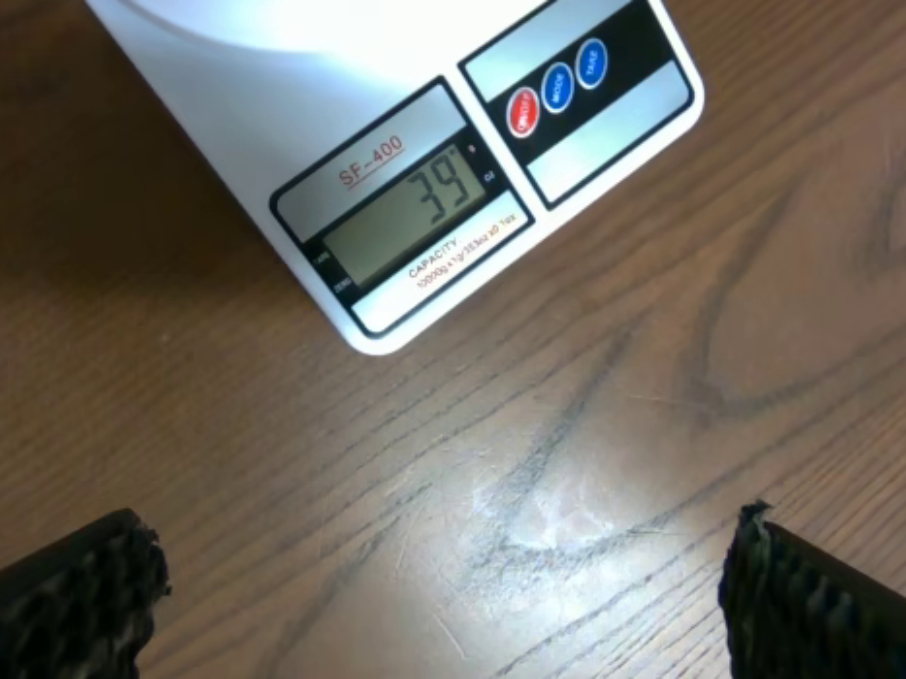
Prompt: How far is the scale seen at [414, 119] from my fingertips (cm)? Format: JSON
Response: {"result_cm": 14.2}

